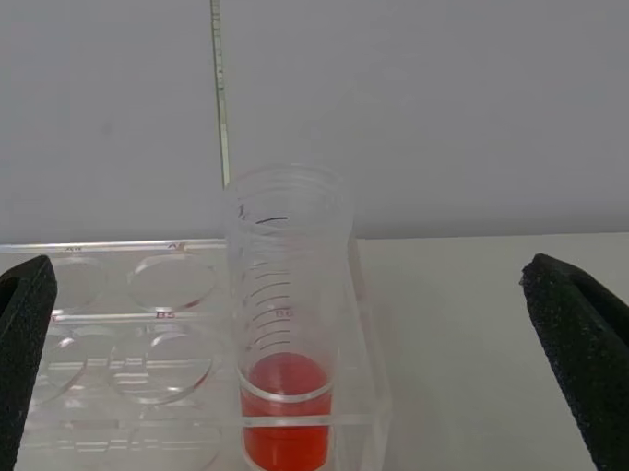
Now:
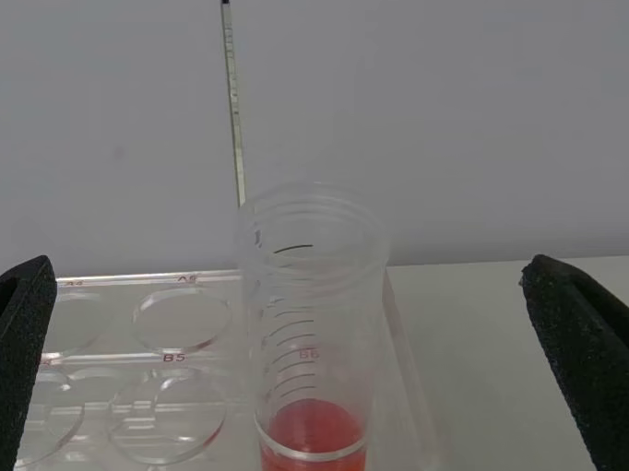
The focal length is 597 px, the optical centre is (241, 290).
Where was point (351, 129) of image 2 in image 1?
[330, 105]
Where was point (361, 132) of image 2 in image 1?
[339, 107]
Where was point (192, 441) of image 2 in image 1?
[180, 389]
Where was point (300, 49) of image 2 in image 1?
[282, 28]
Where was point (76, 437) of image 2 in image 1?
[75, 386]
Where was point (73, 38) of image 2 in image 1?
[68, 15]
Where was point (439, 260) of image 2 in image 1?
[411, 229]
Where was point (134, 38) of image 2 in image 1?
[126, 16]
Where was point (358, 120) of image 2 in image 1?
[336, 96]
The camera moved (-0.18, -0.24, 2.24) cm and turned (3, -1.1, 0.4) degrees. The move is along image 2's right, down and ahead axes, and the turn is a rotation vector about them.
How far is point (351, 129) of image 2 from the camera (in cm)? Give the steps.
In image 1: (330, 105)
Lens distortion: small
Without the rotation = (330, 105) rotated by (-3, 1.1, -0.4) degrees = (339, 138)
Shift in x = 339 − 351 = -12 px
Pixels from centre = 339 − 241 = 98 px
Depth = (focal length × move right − pixels from centre × move ahead) ÷ shift = (597 × (-0.18) − 98 × 2.24) ÷ (-12) = (-107.46 − 219.52) ÷ (-12) = -326.98 ÷ (-12) = 27.2 cm
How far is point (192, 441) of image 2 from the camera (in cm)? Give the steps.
In image 1: (180, 389)
Lens distortion: small
Without the rotation = (180, 389) rotated by (-3, 1.1, -0.4) degrees = (192, 422)
Shift in y = 422 − 441 = -19 px
Pixels from centre = 422 − 290 = 132 px
Depth = (focal length × move down − pixels from centre × move ahead) ÷ shift = (597 × (-0.24) − 132 × 2.24) ÷ (-19) = (-143.28 − 295.68) ÷ (-19) = -438.96 ÷ (-19) = 23.1 cm
